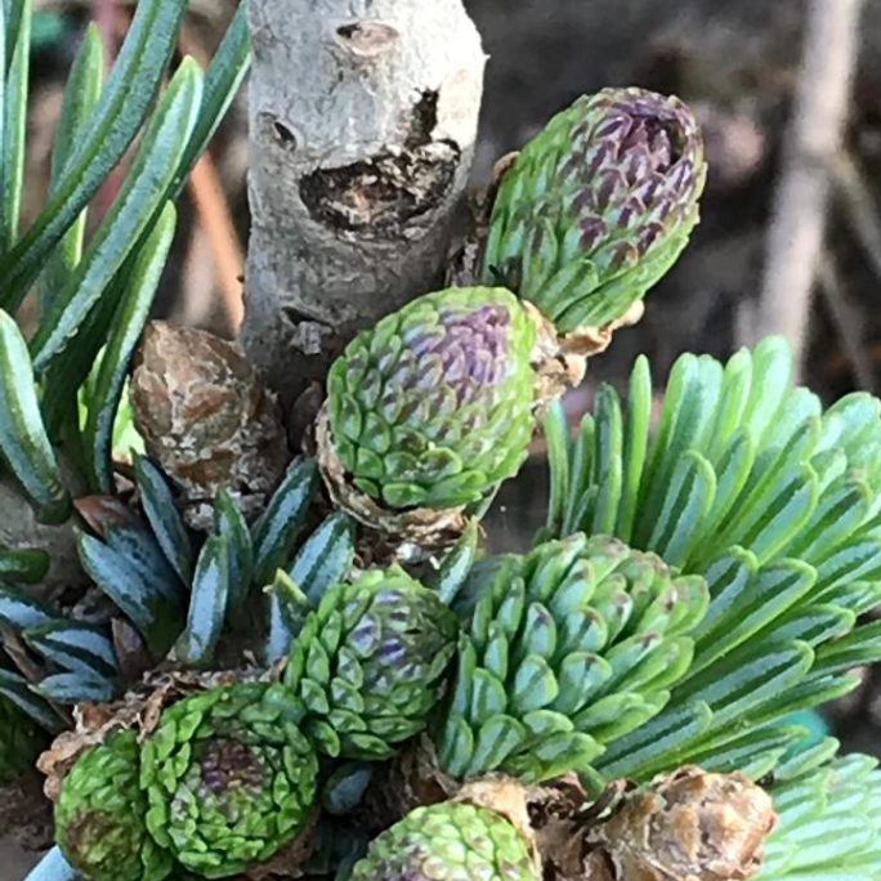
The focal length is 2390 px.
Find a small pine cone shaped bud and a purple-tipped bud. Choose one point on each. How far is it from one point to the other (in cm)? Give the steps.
Small pine cone shaped bud: at (563, 657), depth ≈ 13.5 cm
Purple-tipped bud: at (596, 206), depth ≈ 13.2 cm
Difference in the image plane ≈ 2.5 cm
Depth difference = 13.5 - 13.2 = 0.3 cm
Total distance = √(difference in the image plane² + depth difference²) = √(2.5² + 0.3²) = 2.5 cm
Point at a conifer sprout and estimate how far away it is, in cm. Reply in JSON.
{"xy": [747, 544], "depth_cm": 15.1}
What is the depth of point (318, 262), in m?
0.14
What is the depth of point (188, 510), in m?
0.15
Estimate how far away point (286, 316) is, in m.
0.15
